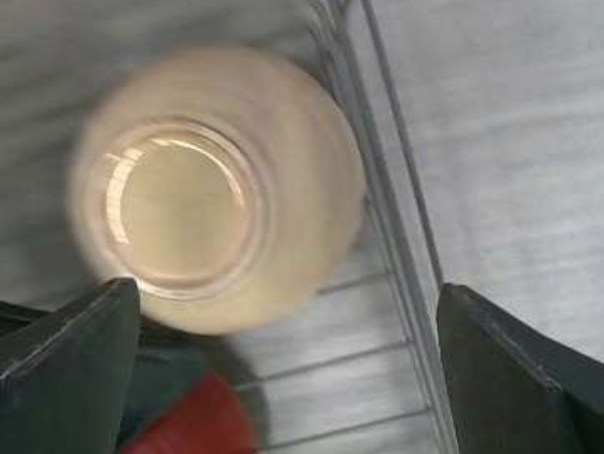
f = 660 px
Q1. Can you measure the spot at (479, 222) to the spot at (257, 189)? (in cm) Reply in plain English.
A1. A string stretched from the spot at (479, 222) to the spot at (257, 189) would measure 11.8 centimeters.

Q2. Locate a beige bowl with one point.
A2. (214, 189)

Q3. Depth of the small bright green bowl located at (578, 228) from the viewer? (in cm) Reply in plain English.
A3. I don't see the small bright green bowl anywhere in the frame.

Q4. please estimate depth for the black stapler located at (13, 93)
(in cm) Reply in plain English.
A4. I don't see any black stapler in this image.

